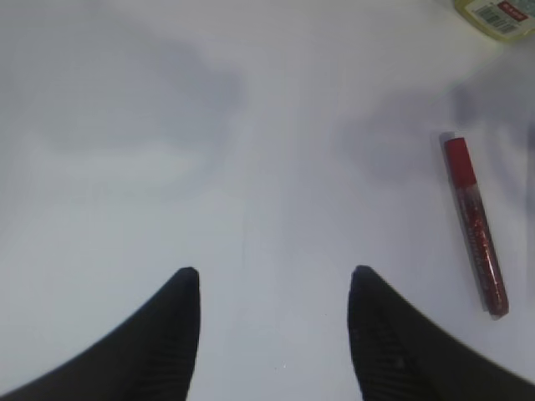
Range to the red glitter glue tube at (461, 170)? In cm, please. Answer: The camera is 27.5 cm from the red glitter glue tube at (461, 170).
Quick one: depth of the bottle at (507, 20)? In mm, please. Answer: I'd say 258 mm.
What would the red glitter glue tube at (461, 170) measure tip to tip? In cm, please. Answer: I'd guess 12.6 cm.
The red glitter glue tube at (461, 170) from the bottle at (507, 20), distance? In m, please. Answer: ~0.097 m
